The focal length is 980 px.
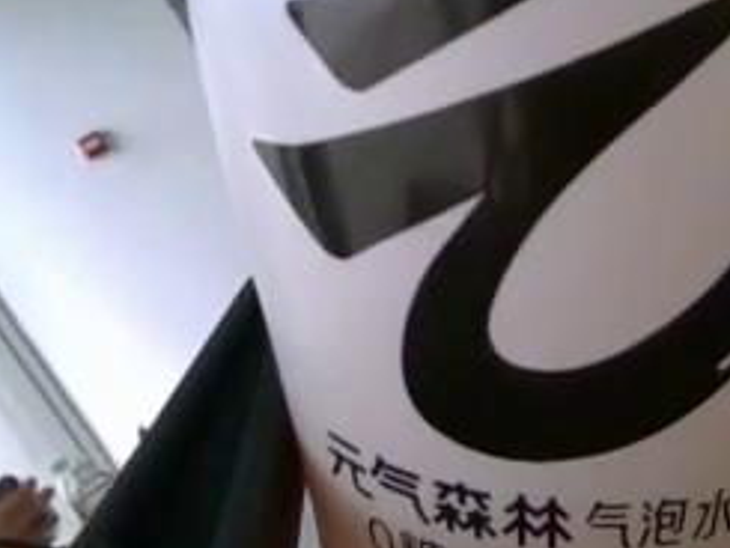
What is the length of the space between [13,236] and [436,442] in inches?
189.99

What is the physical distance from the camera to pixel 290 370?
9.2 cm

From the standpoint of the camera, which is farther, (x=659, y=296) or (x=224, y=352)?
(x=224, y=352)

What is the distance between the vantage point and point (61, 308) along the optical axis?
453.1cm

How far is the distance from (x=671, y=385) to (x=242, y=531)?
39 millimetres

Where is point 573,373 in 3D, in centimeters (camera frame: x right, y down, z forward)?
(1.6, 0.8, 7.4)

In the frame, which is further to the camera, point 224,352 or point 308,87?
point 224,352

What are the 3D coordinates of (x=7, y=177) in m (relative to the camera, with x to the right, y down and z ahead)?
(-1.623, -0.438, 4.720)

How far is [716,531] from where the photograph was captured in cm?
8.2

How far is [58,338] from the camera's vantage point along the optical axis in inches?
177.36

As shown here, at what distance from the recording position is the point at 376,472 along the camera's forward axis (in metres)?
0.087

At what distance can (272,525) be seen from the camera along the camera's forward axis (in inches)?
3.63

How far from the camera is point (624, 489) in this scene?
79 mm

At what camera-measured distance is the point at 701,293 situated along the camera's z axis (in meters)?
0.070

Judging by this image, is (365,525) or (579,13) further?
(365,525)

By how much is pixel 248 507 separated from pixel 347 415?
1.2cm

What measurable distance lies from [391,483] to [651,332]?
2.8 centimetres

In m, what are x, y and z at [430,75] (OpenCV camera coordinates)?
(0.005, -0.013, 0.067)

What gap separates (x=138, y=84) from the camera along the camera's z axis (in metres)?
4.729

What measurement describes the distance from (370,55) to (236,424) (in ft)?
0.144
